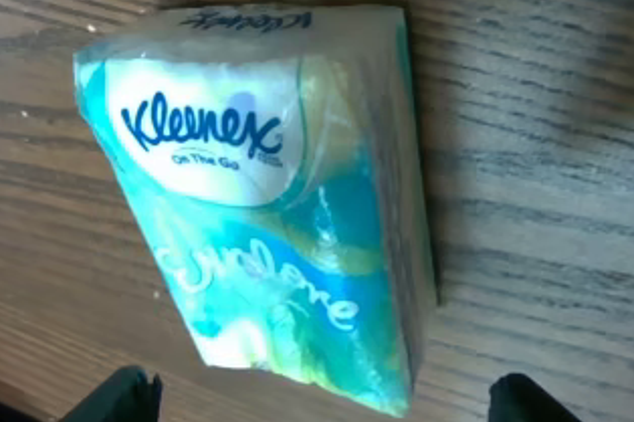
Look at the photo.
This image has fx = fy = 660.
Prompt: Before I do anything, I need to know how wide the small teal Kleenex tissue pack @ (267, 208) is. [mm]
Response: 53mm.

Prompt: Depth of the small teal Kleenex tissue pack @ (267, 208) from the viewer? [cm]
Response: 10.5cm.

